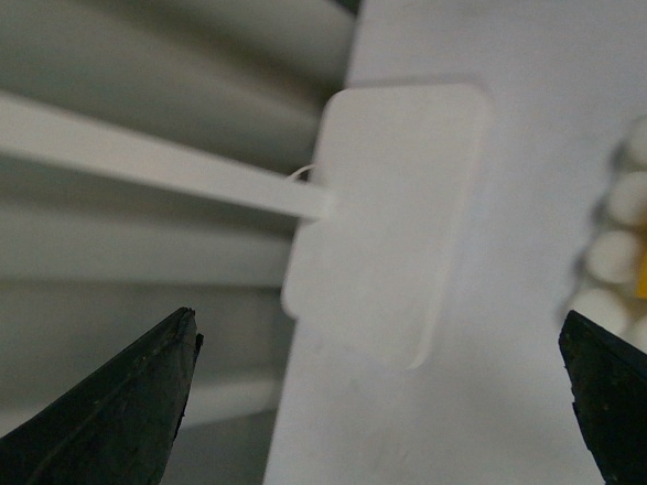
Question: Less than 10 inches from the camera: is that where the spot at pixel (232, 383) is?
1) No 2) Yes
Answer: 1) No

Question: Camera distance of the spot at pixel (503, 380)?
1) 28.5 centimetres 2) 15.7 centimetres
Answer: 1) 28.5 centimetres

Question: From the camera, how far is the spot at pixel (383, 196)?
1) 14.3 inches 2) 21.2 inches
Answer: 1) 14.3 inches

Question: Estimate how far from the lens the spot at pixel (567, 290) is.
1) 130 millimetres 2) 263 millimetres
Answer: 2) 263 millimetres

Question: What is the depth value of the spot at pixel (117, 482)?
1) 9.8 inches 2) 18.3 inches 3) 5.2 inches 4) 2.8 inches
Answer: 4) 2.8 inches

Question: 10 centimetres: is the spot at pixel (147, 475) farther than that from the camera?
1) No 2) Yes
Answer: 1) No

